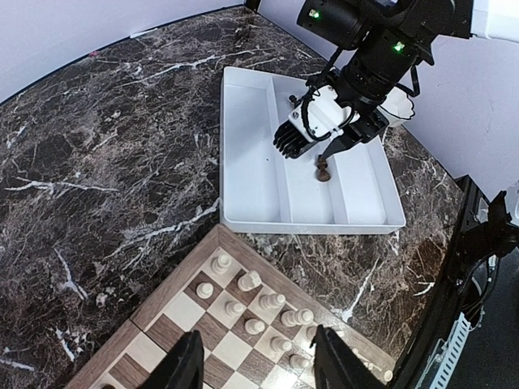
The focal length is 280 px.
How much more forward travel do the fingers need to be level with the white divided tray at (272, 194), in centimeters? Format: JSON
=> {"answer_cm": 27.4}
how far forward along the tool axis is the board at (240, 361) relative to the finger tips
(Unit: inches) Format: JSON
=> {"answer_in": 3.7}
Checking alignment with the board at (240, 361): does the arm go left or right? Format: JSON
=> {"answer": "left"}
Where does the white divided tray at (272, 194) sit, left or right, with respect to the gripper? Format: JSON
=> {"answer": "right"}
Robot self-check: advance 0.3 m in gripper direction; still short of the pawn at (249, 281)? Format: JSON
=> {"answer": false}
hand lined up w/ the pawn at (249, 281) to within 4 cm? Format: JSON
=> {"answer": false}
